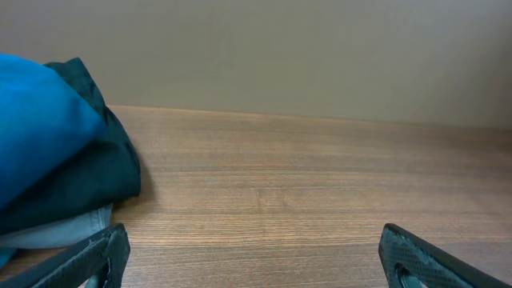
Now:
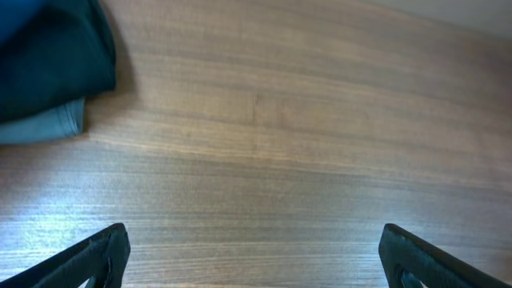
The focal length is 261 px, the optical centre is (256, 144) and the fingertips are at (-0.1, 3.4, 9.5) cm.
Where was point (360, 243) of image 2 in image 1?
out of view
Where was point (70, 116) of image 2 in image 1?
[100, 218]
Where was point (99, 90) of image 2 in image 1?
[127, 195]
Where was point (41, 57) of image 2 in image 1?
[88, 170]
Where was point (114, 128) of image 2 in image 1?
[136, 228]
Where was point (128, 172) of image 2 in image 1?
[147, 264]
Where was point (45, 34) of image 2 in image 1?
[93, 156]
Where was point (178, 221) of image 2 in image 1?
out of view
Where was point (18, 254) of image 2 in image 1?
out of view
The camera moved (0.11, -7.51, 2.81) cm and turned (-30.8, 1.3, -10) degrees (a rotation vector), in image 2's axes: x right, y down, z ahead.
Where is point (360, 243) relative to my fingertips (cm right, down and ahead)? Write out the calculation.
In image 1: out of view, so can't triangulate
Depth by eye ≈ 28.1 cm
Right of the camera = (x − centre x) × depth / focal length = (360 − 256) × 28.1 / 261 = 11.2 cm
Down from the camera = (y − centre y) × depth / focal length = (243 − 144) × 28.1 / 261 = 10.7 cm
Offset = (right, down, depth) − fingertips = (11.2, 10.7, 28.1) − (-0.1, 3.4, 9.5) = (11.3, 7.3, 18.6) cm
Would closing now pinch that exact spot? no
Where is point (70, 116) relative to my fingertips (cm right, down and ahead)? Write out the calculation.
In image 1: (100, 218)
Lens distortion: small
With the camera's turn undone = (100, 218) rotated by (30.8, -1.3, 10) degrees = (90, 44)
Parallax in y = 44 − 116 = -72 px
Pixels from centre = 44 − 144 = -100 px
Depth = (focal length × move down − pixels from centre × move ahead) / parallax = (261 × (-7.51) − (-100) × 2.81) / (-72) = (-1960.11 − (-281)) / (-72) = -1679.11 / (-72) = 23.3 cm
Right of the camera ≈ -16.9 cm
Down from the camera ≈ -2.6 cm
Offset = (right, down, depth) − fingertips = (-16.9, -2.6, 23.3) − (-0.1, 3.4, 9.5) = (-16.8, -6.0, 13.8) cm
Would closing now pinch that exact spot? no
